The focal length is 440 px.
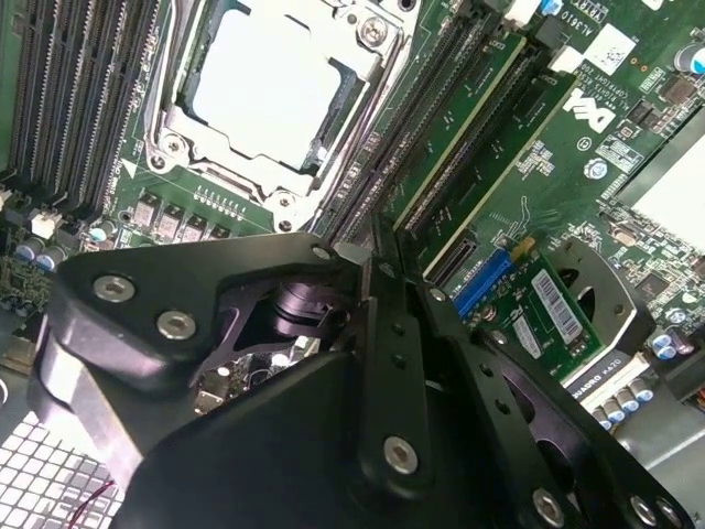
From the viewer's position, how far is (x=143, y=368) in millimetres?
67

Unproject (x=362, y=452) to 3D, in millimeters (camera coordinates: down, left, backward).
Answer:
(28, -2, -64)

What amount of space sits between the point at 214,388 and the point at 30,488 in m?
0.214

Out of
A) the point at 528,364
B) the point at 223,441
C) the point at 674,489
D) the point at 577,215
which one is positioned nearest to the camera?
the point at 223,441

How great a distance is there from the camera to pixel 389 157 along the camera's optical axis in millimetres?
166

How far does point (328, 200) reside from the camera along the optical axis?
0.177m

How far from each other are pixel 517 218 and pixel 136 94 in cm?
15.5

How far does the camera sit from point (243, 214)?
184 millimetres

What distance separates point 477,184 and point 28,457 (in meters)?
0.369

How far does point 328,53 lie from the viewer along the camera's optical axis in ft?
0.471

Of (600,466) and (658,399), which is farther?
(658,399)

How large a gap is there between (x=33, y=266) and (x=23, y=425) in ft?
0.235

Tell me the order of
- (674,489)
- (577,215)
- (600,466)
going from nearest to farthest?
(600,466) < (577,215) < (674,489)

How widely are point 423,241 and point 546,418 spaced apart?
0.281ft

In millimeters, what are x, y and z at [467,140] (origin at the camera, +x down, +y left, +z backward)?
(-44, -43, -160)

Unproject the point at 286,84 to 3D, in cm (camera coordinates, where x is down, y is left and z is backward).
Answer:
(-6.0, 2.2, -14.9)

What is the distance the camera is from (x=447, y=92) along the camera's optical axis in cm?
15.2

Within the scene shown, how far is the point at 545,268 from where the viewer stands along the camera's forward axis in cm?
15.7

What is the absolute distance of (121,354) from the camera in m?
0.067

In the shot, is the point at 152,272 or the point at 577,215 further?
the point at 577,215

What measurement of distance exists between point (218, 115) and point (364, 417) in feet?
0.413

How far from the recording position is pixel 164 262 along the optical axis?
0.279 feet
